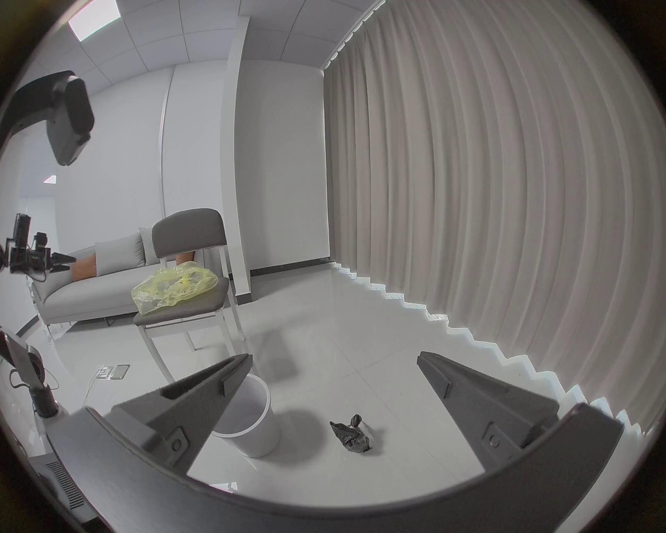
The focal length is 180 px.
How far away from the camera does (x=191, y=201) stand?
5.292 feet

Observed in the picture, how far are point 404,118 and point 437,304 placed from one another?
138.9 centimetres

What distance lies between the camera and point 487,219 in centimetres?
74.3

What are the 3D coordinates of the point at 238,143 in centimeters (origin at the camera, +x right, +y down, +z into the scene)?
(-109.7, -142.9, 168.7)

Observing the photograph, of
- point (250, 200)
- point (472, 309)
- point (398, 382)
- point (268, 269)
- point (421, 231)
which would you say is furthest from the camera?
point (268, 269)

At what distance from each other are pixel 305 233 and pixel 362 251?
88.7 centimetres

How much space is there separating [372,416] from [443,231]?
40.22 inches

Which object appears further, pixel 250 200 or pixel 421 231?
pixel 250 200

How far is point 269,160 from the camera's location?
6.297 feet

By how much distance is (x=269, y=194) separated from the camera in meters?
2.02

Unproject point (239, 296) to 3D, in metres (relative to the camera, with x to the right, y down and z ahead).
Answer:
(-0.810, 0.257, 1.443)

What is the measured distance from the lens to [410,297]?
51.40 inches

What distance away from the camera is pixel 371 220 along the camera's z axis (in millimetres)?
1566

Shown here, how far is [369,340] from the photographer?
0.98m

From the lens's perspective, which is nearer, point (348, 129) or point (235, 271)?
point (235, 271)

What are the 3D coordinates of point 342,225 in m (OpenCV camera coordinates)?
(0.112, -0.485, 2.076)

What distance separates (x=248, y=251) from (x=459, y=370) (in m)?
2.28

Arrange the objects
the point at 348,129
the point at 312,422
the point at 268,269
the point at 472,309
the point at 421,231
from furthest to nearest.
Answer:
the point at 268,269
the point at 348,129
the point at 421,231
the point at 472,309
the point at 312,422

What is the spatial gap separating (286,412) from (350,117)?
2.38 m

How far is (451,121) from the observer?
767 mm

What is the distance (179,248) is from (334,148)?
6.541 feet

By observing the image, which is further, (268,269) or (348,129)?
(268,269)

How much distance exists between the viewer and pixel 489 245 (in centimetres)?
75.4
